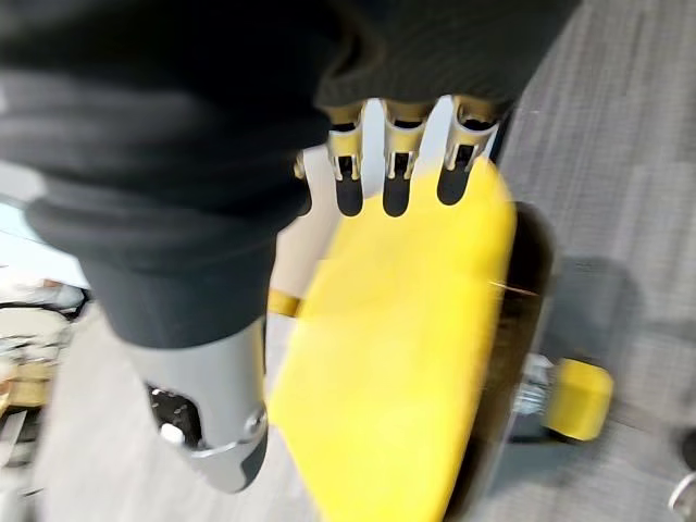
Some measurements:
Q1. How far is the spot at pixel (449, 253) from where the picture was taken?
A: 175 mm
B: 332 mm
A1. B

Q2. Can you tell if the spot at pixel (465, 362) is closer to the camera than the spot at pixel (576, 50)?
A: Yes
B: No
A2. A

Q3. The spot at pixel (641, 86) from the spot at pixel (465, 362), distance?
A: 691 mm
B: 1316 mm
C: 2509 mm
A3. A

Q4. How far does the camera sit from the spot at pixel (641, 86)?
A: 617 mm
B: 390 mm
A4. A

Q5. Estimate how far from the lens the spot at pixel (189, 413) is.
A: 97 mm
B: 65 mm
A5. B

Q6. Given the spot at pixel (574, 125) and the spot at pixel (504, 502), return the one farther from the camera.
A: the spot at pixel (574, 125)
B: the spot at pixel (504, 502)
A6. A

